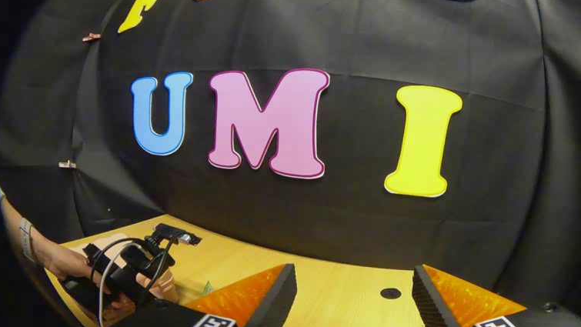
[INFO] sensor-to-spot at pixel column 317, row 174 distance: 627 millimetres
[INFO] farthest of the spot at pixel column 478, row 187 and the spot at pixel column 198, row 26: the spot at pixel column 198, row 26
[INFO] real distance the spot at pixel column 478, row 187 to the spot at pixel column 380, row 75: 415 millimetres
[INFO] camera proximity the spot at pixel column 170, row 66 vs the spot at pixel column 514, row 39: the spot at pixel column 514, row 39
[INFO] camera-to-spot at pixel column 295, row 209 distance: 679 millimetres
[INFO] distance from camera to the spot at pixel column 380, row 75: 522 millimetres
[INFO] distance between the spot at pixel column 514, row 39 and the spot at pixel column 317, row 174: 703 millimetres
